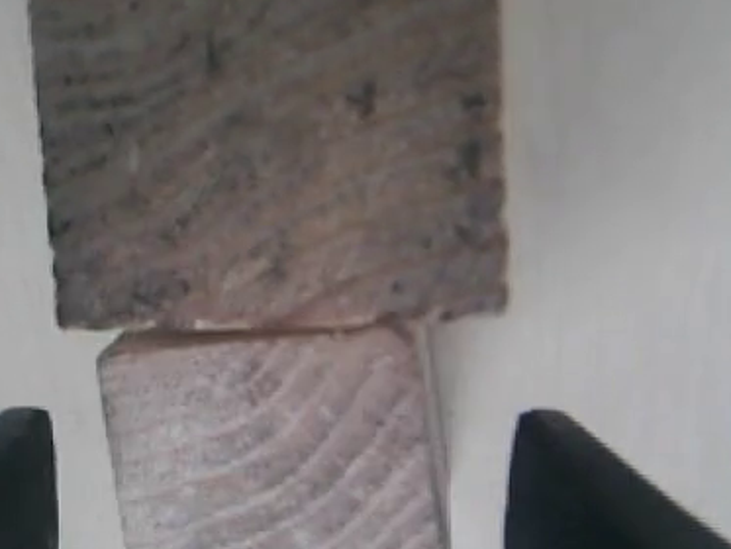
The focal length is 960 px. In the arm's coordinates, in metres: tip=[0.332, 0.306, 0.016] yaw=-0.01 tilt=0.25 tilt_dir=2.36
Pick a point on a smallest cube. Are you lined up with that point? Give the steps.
Smallest cube: at (279, 465)
Where the gripper would land: (275, 468)
Offset right in the image ≈ 0.002 m
Offset up in the image ≈ 0.005 m
Image right, in the arm's axes = (cos(yaw), sin(yaw)) = (cos(-0.01), sin(-0.01)) = (1.000, -0.010)
Image up, in the arm's axes = (-sin(yaw), cos(yaw)) = (0.010, 1.000)
Move = offset right × image right + offset up × image up = 0.002 × (1.000, -0.010) + 0.005 × (0.010, 1.000) = (0.002, 0.005) m
New position = tip + move = (0.332, 0.306) + (0.002, 0.005) = (0.334, 0.311) m
Length of the move = √(0.002² + 0.005²) = 0.005 m
Lined up (within 0.02 m)? 0.005 < 0.02, so yes
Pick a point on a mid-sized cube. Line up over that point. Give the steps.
Mid-sized cube: at (267, 32)
Where the gripper would land: (275, 468)
Offset right in the image ≈ 0.000 m
Offset up in the image ≈ 0.054 m
Image right, in the arm's axes = (cos(yaw), sin(yaw)) = (cos(-0.01), sin(-0.01)) = (1.000, -0.010)
Image up, in the arm's axes = (-sin(yaw), cos(yaw)) = (0.010, 1.000)
Move = offset right × image right + offset up × image up = 0.000 × (1.000, -0.010) + 0.054 × (0.010, 1.000) = (0.001, 0.054) m
New position = tip + move = (0.332, 0.306) + (0.001, 0.054) = (0.333, 0.360) m
Length of the move = √(0.001² + 0.054²) = 0.054 m
Lined up already (within 0.02 m)? 0.054 ≥ 0.02, so no
